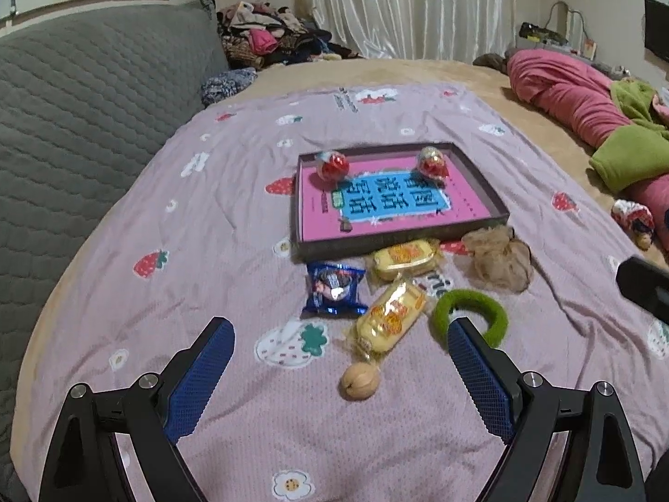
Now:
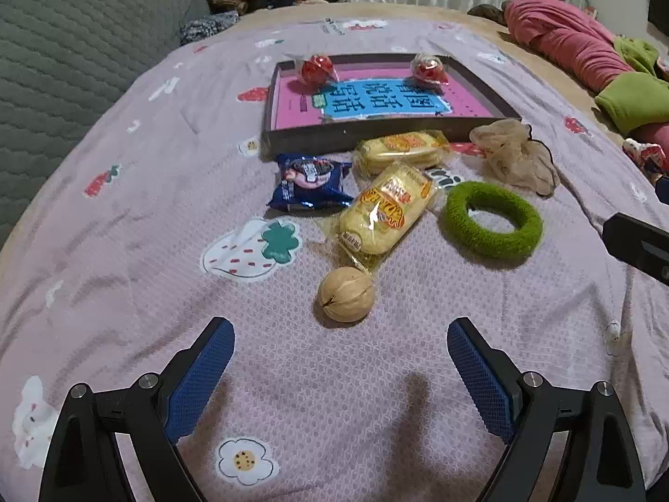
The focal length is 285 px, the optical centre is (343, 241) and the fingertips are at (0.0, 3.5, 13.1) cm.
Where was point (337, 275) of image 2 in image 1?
[355, 370]
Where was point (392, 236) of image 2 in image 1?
[393, 340]
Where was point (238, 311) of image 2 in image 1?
[286, 388]
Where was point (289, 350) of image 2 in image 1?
[323, 415]
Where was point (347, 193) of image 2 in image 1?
[362, 300]
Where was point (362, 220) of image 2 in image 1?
[372, 330]
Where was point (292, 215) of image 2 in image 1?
[321, 317]
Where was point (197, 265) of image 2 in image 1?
[252, 355]
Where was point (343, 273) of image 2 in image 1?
[359, 368]
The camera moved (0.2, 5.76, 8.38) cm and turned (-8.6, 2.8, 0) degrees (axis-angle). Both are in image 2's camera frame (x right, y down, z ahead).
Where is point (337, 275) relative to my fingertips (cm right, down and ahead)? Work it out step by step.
In image 1: (355, 370)
Lens distortion: too large to triangulate
Depth by eye ≈ 16.6 cm
Right of the camera = (x − centre x) × depth ÷ focal length = (337 − 343) × 16.6 ÷ 285 = -0.3 cm
Down from the camera = (y − centre y) × depth ÷ focal length = (275 − 241) × 16.6 ÷ 285 = 2.0 cm
From the fingertips = (right, down, depth) − fingertips = (-0.3, 2.0, 16.6) − (0.0, 3.5, 13.1) = (-0.3, -1.5, 3.5) cm
Would the fingertips close on that exact spot? no
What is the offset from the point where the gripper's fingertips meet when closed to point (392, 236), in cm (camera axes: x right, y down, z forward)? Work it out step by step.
In image 1: (393, 340)
Lens distortion: too large to triangulate
Depth by eye ≈ 18.9 cm
Right of the camera = (x − centre x) × depth ÷ focal length = (392 − 343) × 18.9 ÷ 285 = 3.2 cm
Down from the camera = (y − centre y) × depth ÷ focal length = (236 − 241) × 18.9 ÷ 285 = -0.3 cm
From the fingertips = (right, down, depth) − fingertips = (3.2, -0.3, 18.9) − (0.0, 3.5, 13.1) = (3.2, -3.8, 5.8) cm
Would the fingertips close on that exact spot? no
